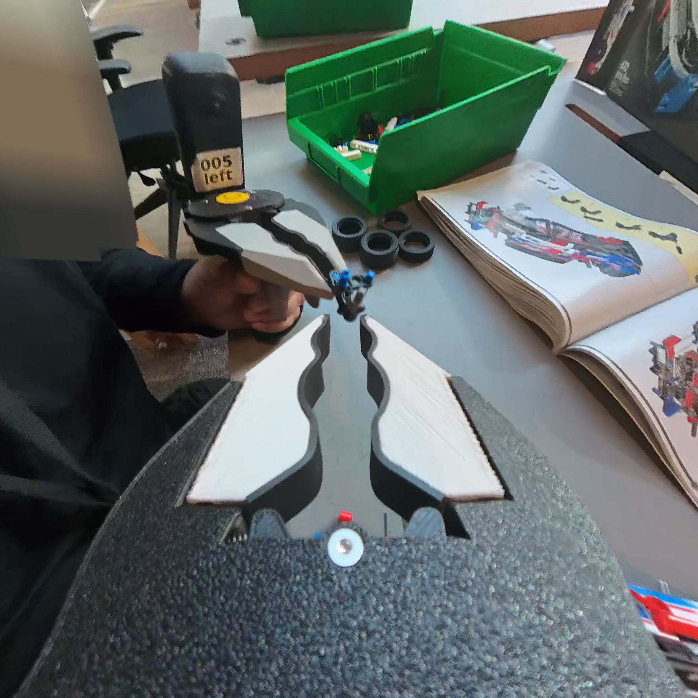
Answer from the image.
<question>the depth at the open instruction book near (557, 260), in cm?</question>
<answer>The depth is 30.4 cm.</answer>
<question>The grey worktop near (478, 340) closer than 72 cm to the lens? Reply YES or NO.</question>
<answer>YES</answer>
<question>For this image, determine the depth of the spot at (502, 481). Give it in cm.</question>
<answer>About 6.7 cm from the camera.</answer>
